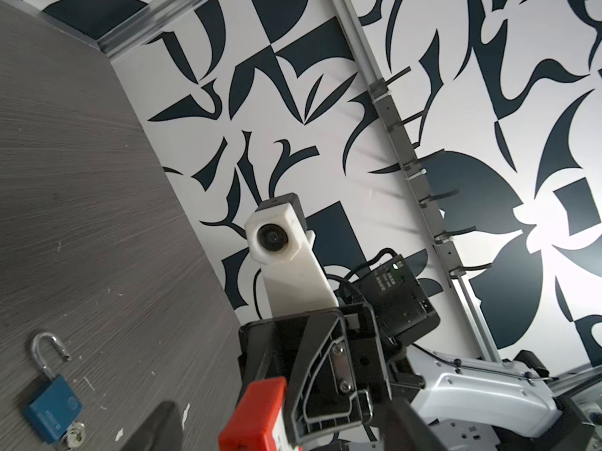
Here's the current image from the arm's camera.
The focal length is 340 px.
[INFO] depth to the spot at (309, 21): 66.5 cm
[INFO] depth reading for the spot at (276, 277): 23.6 cm
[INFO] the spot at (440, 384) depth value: 35.0 cm
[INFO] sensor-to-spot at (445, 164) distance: 69.4 cm
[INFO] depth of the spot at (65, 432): 26.2 cm
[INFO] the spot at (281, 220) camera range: 21.5 cm
